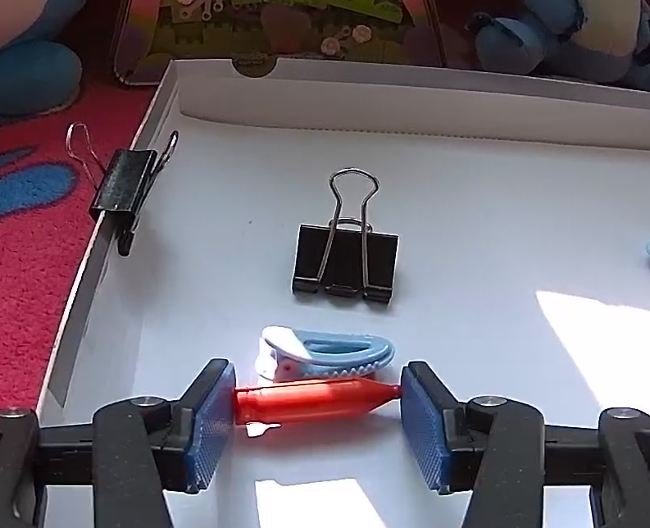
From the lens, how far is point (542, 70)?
324mm

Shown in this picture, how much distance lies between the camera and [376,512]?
0.15 metres

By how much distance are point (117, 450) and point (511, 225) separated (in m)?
0.19

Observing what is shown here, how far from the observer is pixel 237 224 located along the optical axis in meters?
0.22

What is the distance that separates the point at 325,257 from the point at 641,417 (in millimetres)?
122

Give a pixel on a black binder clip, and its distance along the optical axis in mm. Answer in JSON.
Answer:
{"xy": [344, 263], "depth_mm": 199}

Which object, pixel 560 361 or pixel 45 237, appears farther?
pixel 45 237

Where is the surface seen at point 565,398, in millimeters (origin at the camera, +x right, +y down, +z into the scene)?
(76, 43, 180)

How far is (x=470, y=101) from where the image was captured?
269 mm

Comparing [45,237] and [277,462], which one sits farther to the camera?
[45,237]

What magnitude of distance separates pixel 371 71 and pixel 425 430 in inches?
7.18

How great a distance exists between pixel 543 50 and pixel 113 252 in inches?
9.79

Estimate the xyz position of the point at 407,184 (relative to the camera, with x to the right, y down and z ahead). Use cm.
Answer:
(3.4, -3.2, 25.0)

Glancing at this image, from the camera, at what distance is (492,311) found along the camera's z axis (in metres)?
0.20

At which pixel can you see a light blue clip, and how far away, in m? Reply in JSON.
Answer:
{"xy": [326, 353], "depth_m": 0.172}

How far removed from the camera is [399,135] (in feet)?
0.90

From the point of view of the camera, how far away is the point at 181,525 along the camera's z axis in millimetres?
144

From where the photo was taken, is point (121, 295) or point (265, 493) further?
point (121, 295)

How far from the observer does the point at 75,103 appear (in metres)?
0.29

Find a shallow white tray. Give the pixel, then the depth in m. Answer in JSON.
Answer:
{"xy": [449, 103], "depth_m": 0.270}
